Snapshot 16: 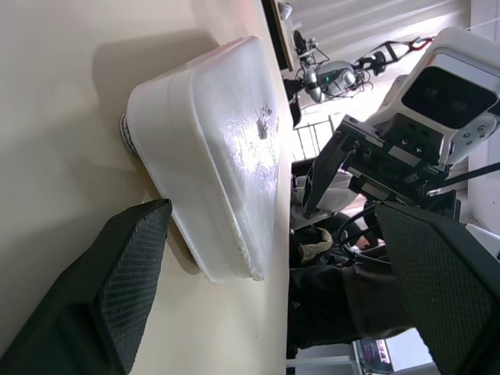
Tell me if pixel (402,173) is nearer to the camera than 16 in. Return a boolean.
True
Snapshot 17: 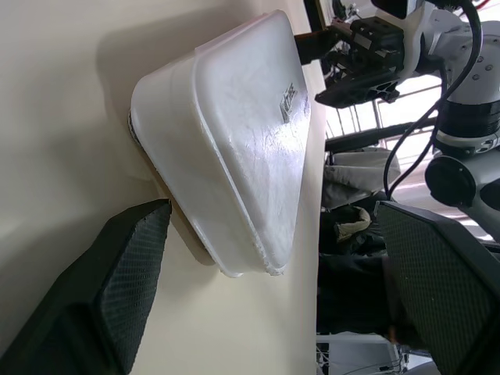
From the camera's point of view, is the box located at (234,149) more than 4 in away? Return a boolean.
False
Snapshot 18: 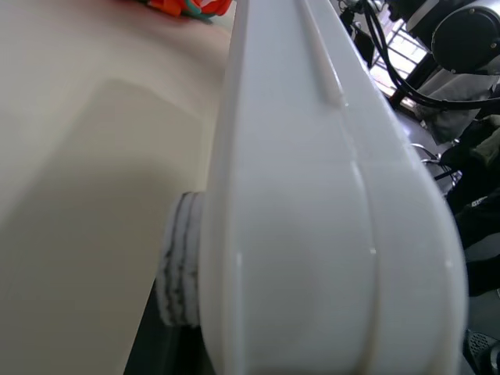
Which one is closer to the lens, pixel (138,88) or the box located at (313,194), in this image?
The box located at (313,194)
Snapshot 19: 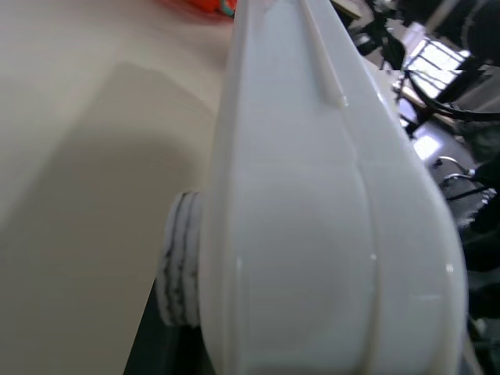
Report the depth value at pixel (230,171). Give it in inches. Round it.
3 in
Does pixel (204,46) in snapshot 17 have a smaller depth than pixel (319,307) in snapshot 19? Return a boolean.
False
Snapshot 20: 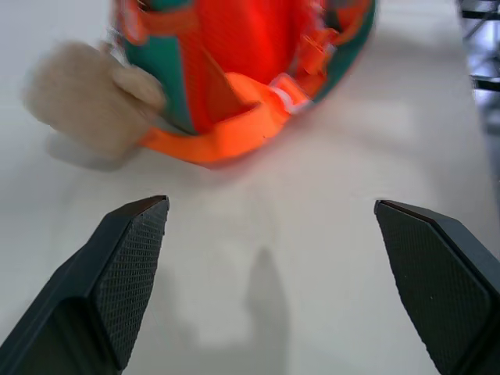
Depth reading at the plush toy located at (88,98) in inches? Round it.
8 in
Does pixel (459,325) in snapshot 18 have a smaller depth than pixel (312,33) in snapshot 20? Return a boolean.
True
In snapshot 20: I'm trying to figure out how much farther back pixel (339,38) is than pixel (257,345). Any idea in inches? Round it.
2 in
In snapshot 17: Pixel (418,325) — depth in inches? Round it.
3 in
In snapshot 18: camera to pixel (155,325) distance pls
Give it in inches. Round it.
3 in
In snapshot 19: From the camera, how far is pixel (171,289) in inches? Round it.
3 in
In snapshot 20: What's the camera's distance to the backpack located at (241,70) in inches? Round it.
8 in
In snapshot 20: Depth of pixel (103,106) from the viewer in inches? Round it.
8 in
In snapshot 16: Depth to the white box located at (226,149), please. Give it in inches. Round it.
4 in
